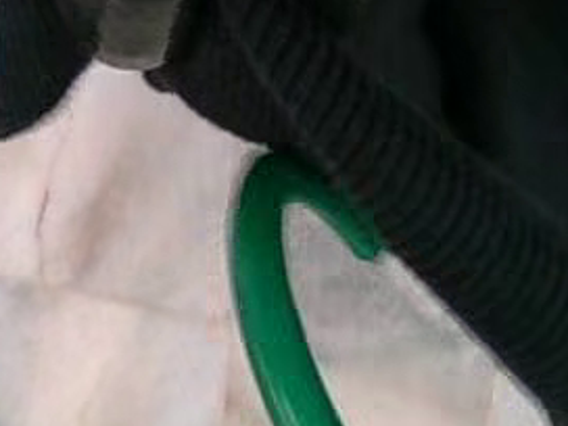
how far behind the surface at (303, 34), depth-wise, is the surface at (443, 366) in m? About 0.712 m further away.
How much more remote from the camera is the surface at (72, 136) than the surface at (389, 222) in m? I'd say 0.679 m.
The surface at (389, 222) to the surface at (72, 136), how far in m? That's roughly 0.714 m.
